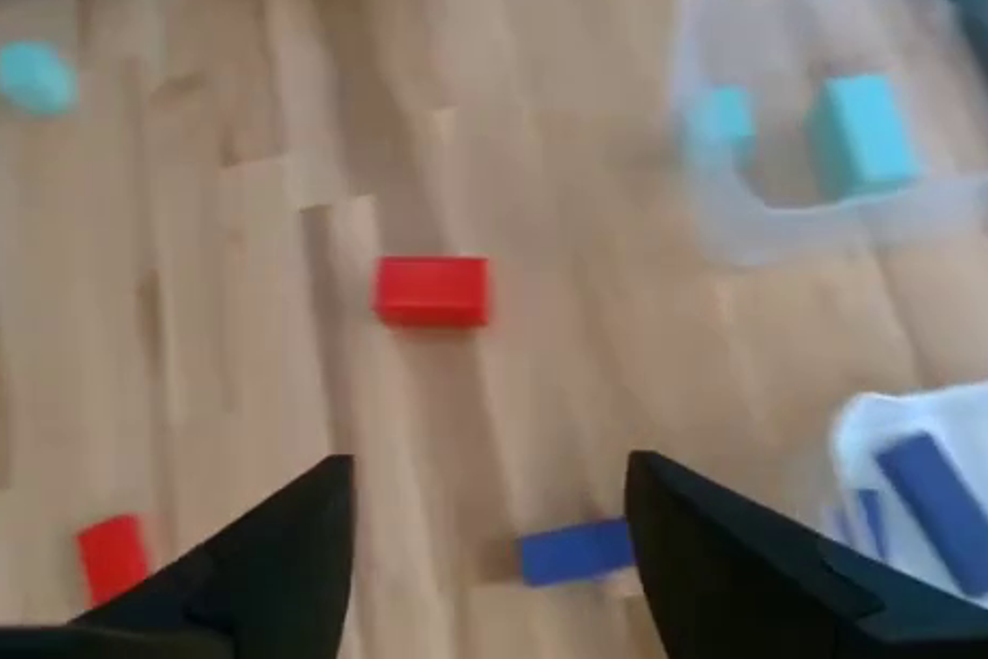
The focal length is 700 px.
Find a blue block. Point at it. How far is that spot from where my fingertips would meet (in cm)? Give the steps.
Where the fingertips would meet: at (499, 479), depth ≈ 10.9 cm
Blue block: at (580, 552), depth ≈ 33.7 cm
Forward = object depth - fingertip depth = 33.7 - 10.9 = 22.8 cm
Right of the fingertips ≈ 6.1 cm
Down from the fingertips ≈ 7.4 cm
Total distance = √(forward² + right² + down²) = √(22.8² + 6.1² + 7.4²) = 24.7 cm
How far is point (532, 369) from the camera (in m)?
0.377
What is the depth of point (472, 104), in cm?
42.3
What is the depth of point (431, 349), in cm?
38.5
